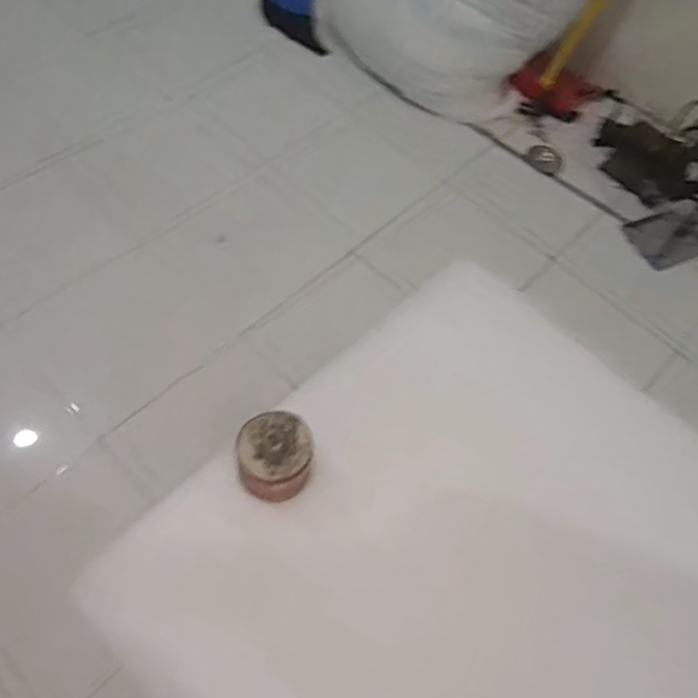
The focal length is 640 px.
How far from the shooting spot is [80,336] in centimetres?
154.7

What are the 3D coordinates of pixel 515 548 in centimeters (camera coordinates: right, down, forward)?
(36.4, 43.7, 139.4)

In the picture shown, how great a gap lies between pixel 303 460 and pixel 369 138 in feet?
3.48

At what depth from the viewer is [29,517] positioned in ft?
4.37

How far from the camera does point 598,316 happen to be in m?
1.71

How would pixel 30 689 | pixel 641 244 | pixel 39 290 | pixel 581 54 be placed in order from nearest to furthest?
pixel 30 689 → pixel 39 290 → pixel 641 244 → pixel 581 54

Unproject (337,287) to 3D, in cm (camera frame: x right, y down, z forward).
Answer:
(-3.2, -16.4, 169.0)

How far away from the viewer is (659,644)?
1.26 m

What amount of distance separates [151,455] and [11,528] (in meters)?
0.31

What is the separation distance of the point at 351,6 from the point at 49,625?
1.79 metres

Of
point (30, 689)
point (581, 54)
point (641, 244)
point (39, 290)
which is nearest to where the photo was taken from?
point (30, 689)

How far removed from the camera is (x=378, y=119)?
193.1 centimetres

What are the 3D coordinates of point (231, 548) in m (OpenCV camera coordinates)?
(-0.233, 0.395, 1.261)

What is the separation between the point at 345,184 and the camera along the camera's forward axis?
1.80m

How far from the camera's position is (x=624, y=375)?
163.7cm

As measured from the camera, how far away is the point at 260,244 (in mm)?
1725

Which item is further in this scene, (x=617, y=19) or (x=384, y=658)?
(x=617, y=19)

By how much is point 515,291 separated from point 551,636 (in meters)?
0.86

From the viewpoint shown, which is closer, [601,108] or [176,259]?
[176,259]

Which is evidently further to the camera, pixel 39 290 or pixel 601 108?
pixel 601 108

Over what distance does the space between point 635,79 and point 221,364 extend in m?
1.60

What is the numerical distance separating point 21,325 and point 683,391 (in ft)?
5.40

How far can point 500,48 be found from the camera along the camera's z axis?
1.74 meters
